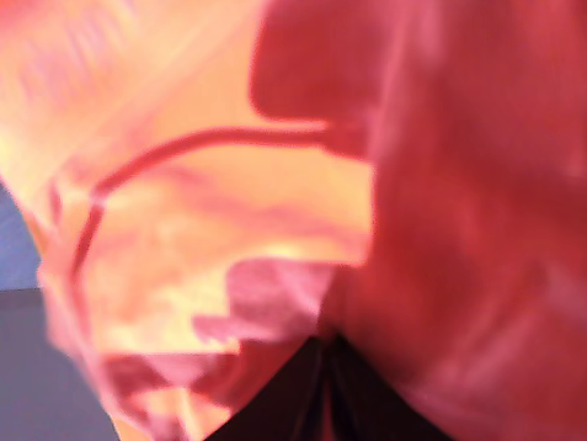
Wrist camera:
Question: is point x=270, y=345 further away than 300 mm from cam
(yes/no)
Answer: No

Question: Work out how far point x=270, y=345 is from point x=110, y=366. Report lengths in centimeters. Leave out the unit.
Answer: 5.0

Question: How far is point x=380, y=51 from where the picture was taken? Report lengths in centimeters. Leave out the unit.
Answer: 12.8

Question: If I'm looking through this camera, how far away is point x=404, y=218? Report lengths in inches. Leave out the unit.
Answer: 5.0

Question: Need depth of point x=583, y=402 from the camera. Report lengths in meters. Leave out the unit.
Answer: 0.110

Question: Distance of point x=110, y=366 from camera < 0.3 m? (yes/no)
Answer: Yes

